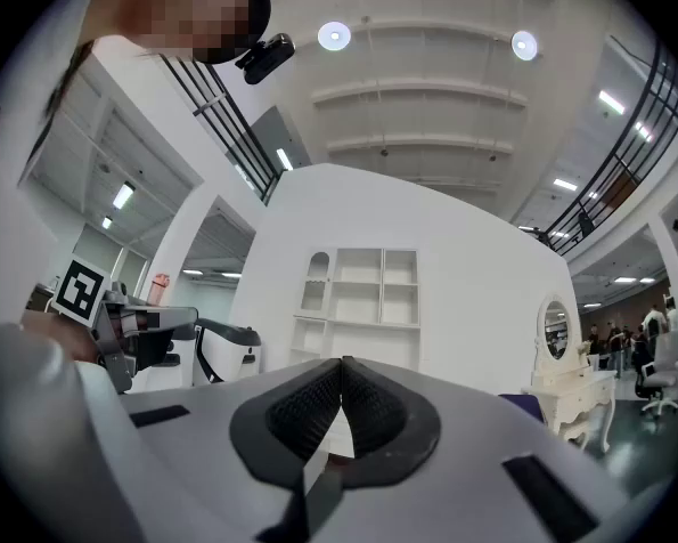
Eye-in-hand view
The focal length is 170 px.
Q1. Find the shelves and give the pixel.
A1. (361, 306)

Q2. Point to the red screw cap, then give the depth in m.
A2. No red screw cap in view, so I can't say.

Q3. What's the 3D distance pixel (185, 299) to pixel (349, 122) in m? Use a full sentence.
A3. Pixel (185, 299) and pixel (349, 122) sit about 8.03 metres from each other.

